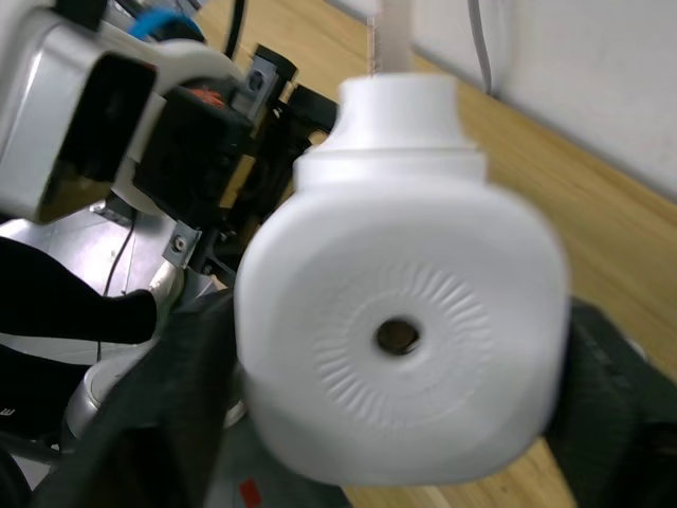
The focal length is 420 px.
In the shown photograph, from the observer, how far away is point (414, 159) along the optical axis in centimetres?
6.8

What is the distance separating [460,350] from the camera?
0.073m

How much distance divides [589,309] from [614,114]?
0.268 meters

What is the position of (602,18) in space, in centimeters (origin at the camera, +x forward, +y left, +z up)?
(23.0, -15.0, 13.2)

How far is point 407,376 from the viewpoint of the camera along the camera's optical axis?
7.6 centimetres

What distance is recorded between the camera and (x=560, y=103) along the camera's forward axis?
1.045 ft

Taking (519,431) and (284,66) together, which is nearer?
(519,431)

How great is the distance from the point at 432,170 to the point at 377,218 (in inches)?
0.49

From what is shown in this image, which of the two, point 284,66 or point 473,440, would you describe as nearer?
point 473,440

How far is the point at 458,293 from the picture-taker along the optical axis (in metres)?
0.070

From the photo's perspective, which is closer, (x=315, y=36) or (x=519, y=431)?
(x=519, y=431)

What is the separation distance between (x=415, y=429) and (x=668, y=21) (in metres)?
0.245

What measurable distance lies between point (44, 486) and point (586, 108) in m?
0.357

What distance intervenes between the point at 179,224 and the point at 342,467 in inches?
3.64

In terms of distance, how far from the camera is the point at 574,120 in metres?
0.317

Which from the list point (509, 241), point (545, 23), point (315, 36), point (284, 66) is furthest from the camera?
point (315, 36)

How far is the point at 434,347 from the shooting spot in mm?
74

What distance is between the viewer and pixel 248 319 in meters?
0.071

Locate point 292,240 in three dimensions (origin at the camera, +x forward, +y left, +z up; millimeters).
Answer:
(68, 8, 2)

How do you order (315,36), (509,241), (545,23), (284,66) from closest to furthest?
(509,241)
(284,66)
(545,23)
(315,36)

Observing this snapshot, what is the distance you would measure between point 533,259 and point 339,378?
0.039 m

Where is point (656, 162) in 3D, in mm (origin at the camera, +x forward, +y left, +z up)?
(283, -221, 62)

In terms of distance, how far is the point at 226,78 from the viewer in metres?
0.146
